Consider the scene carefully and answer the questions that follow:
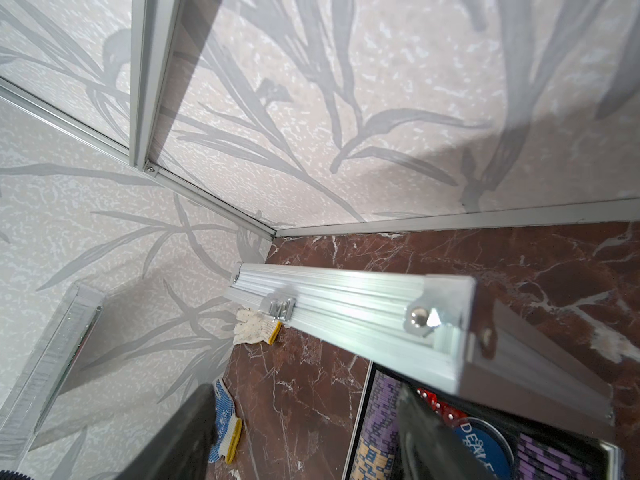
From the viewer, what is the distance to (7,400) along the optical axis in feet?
1.665

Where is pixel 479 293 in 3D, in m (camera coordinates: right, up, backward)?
(0.048, -0.015, -0.086)

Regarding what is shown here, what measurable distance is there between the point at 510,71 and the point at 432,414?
9.20 inches

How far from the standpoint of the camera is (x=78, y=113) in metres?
0.528

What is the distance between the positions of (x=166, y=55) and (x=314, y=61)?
0.144 meters

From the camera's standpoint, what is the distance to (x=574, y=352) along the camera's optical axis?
24.2 cm

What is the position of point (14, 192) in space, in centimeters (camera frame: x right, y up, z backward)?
(-64.2, 9.3, -52.0)

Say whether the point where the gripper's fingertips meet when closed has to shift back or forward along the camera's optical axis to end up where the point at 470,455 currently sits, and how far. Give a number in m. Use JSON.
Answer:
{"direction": "back", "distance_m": 0.029}

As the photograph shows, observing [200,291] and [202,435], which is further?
[200,291]

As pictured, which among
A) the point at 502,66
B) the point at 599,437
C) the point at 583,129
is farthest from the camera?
the point at 583,129

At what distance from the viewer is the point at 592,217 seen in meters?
0.271

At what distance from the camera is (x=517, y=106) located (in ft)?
0.760

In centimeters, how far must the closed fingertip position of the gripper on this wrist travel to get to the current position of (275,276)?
9.3

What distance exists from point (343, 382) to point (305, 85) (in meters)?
0.373

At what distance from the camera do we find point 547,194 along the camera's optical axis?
0.995 ft

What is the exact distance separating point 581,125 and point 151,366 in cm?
87.3

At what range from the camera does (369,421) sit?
303 millimetres

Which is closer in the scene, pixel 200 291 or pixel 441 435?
pixel 441 435

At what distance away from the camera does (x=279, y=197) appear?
0.590m

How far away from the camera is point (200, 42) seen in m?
0.273

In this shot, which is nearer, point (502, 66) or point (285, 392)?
point (502, 66)

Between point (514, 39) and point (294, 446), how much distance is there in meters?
0.520

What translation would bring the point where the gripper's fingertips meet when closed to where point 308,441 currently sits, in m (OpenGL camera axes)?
(-0.013, -0.235, -0.314)

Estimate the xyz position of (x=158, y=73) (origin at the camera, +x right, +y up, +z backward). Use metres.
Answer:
(-0.169, 0.161, -0.270)

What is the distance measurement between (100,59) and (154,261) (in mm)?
452

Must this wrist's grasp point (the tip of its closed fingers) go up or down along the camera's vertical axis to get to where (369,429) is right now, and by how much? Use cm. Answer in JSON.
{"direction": "down", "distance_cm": 14.2}

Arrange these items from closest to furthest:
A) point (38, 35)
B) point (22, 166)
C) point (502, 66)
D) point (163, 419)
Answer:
point (502, 66) < point (38, 35) < point (22, 166) < point (163, 419)
